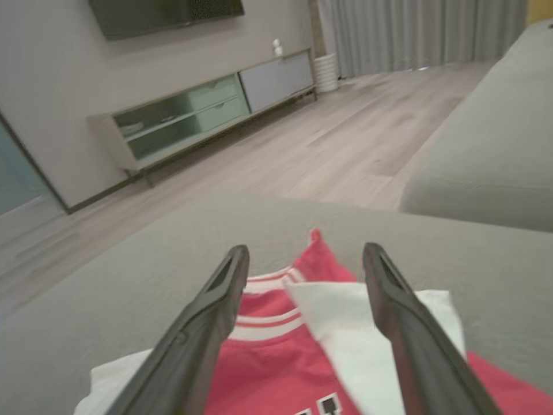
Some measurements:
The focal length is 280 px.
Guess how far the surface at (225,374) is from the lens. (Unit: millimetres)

Approximately 187 mm.

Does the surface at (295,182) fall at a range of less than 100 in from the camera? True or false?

True.

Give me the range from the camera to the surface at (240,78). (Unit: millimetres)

Approximately 2321 mm.

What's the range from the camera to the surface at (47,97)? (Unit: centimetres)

Approximately 179 cm.

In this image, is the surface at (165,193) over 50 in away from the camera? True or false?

True.

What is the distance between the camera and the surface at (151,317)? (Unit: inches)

Approximately 12 in.

